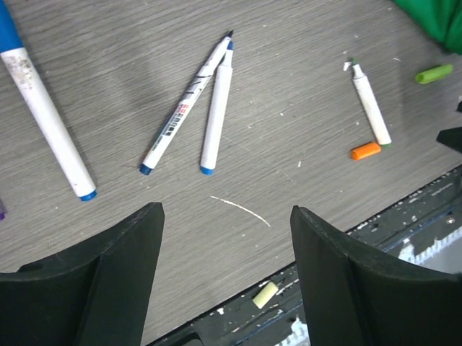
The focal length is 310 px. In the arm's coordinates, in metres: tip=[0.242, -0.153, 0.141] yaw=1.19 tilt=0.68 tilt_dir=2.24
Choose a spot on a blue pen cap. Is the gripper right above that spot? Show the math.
Blue pen cap: at (6, 39)
Where the gripper would land: (169, 153)
Offset right in the picture ≈ -0.100 m
Offset up in the picture ≈ 0.085 m
Picture right, in the arm's axes = (cos(yaw), sin(yaw)) = (cos(1.19), sin(1.19)) = (0.372, 0.928)
Picture up, in the arm's axes = (-sin(yaw), cos(yaw)) = (-0.928, 0.372)
Move = offset right × picture right + offset up × picture up = -0.100 × (0.372, 0.928) + 0.085 × (-0.928, 0.372) = (-0.116, -0.061) m
Goal = tip + move = (0.242, -0.153) + (-0.116, -0.061) = (0.126, -0.214) m
Distance to move = √((-0.116)² + (-0.061)²) = 0.131 m
Lined up (within 0.02 m)? 0.131 ≥ 0.02, so no
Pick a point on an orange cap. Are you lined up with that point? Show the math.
Orange cap: at (369, 149)
Where the gripper would land: (169, 153)
Offset right in the picture ≈ 0.214 m
Offset up in the picture ≈ -0.011 m
Picture right, in the arm's axes = (cos(yaw), sin(yaw)) = (cos(1.19), sin(1.19)) = (0.372, 0.928)
Picture up, in the arm's axes = (-sin(yaw), cos(yaw)) = (-0.928, 0.372)
Move = offset right × picture right + offset up × picture up = 0.214 × (0.372, 0.928) + (-0.011) × (-0.928, 0.372) = (0.090, 0.195) m
Goal = tip + move = (0.242, -0.153) + (0.090, 0.195) = (0.332, 0.042) m
Distance to move = √(0.090² + 0.195²) = 0.215 m
Lined up (within 0.02 m)? 0.215 ≥ 0.02, so no
